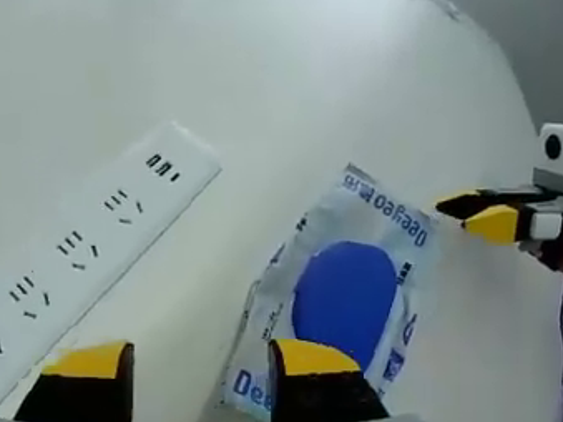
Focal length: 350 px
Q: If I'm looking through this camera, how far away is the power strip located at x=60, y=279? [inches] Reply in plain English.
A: The distance from the camera to the power strip located at x=60, y=279 is 6.7 in.
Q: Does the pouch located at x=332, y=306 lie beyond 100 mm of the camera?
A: yes
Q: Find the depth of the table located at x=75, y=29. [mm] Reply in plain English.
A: Seen from the camera, the table located at x=75, y=29 lies at a depth of 265 mm.
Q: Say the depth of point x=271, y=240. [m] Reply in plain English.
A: Relative to the camera, point x=271, y=240 sits at a depth of 0.248 m.
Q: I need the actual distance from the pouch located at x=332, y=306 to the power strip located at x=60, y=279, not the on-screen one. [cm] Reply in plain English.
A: The pouch located at x=332, y=306 and the power strip located at x=60, y=279 are 17.2 cm apart.
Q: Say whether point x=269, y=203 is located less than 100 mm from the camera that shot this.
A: no
